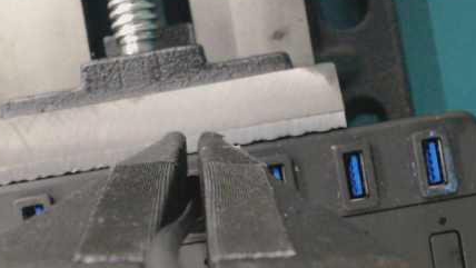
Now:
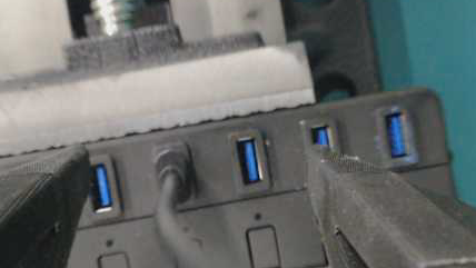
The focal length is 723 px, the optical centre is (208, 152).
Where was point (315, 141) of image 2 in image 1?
[347, 167]
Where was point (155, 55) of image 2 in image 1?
[177, 75]
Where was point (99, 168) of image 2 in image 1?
hidden
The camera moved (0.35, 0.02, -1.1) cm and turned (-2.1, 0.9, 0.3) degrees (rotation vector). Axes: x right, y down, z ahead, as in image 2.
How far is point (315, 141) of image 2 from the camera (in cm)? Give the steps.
In image 1: (347, 167)
Lens distortion: small
Without the rotation = (347, 167) rotated by (2.1, -0.9, -0.3) degrees = (335, 140)
Disparity in x = 335 - 315 = 20 px
Pixels from centre = 335 - 208 = 127 px
Depth = (focal length * move right - pixels from centre * move ahead) / disparity = (723 * 0.35 - 127 * (-1.1)) / 20 = (253.05 - (-139.7)) / 20 = 392.75 / 20 = 19.6 cm
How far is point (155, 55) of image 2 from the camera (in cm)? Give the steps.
In image 1: (177, 75)
Lens distortion: small
Without the rotation = (177, 75) rotated by (2.1, -0.9, -0.3) degrees = (165, 48)
Disparity in x = 165 - 155 = 10 px
Pixels from centre = 165 - 208 = -43 px
Depth = (focal length * move right - pixels from centre * move ahead) / disparity = (723 * 0.35 - (-43) * (-1.1)) / 10 = (253.05 - 47.3) / 10 = 205.75 / 10 = 20.6 cm
